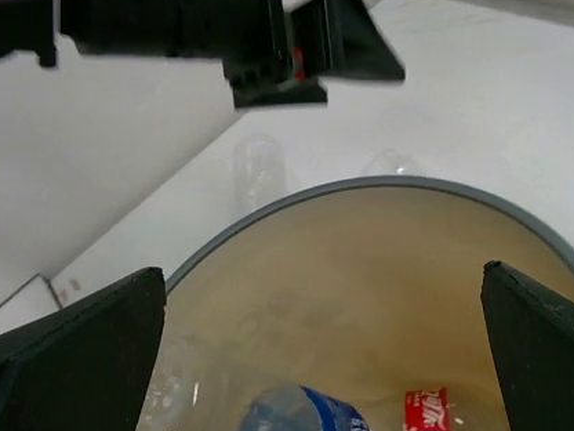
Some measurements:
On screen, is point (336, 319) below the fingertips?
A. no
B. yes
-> B
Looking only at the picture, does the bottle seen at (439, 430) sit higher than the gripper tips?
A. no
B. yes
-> A
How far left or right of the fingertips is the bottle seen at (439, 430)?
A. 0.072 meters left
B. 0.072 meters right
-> B
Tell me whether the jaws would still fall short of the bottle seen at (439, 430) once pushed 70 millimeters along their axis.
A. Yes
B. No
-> B
